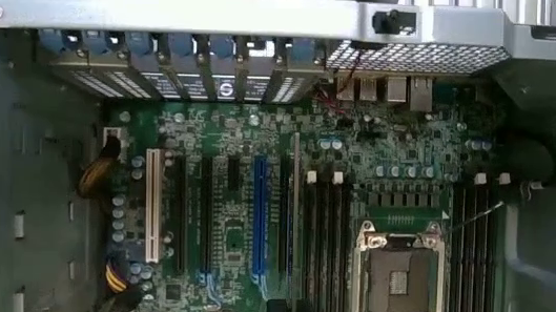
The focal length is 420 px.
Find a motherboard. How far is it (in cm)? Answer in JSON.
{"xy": [207, 188], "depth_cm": 32.0}
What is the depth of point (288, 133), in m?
0.33
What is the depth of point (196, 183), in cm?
32.6
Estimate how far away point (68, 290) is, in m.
0.26
